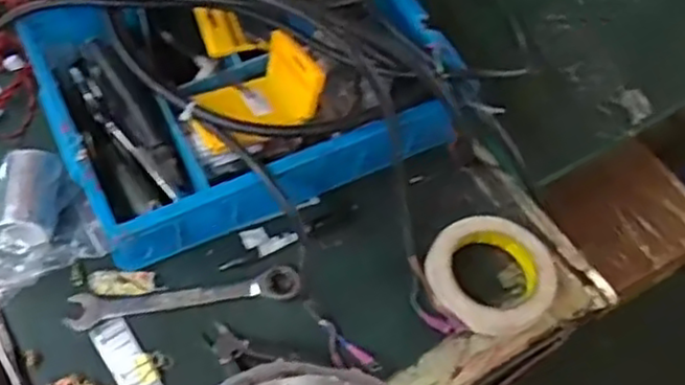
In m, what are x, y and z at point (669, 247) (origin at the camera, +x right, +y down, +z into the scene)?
(0.489, 0.085, 1.170)

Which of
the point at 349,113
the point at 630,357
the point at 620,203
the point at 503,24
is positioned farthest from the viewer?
the point at 630,357

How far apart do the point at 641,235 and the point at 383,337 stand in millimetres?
661

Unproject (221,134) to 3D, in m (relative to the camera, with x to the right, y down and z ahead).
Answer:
(-0.109, -0.052, 0.633)

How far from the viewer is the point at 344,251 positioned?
2.274 feet

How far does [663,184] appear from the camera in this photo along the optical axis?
1.203m

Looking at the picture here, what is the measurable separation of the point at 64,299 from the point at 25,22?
27.3 cm

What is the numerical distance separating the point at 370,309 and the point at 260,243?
4.65 inches

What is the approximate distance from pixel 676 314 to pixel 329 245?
4.020ft

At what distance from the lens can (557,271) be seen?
26.93 inches

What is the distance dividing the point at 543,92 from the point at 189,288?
1.366 ft

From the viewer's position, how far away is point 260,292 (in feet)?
2.084

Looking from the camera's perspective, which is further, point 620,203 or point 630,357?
point 630,357

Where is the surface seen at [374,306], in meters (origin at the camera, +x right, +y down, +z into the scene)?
(0.028, 0.105, 0.670)

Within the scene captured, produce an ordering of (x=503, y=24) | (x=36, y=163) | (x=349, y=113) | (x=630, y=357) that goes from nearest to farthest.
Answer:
(x=36, y=163), (x=349, y=113), (x=503, y=24), (x=630, y=357)

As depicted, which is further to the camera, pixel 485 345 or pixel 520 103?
pixel 520 103

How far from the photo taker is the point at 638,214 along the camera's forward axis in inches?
46.21

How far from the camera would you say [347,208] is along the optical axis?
0.700 m

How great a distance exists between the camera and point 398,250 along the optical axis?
2.244ft

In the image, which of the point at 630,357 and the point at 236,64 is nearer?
the point at 236,64

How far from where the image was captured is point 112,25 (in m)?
0.665

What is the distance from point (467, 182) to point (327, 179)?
0.457ft

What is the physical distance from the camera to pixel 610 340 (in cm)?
172.3
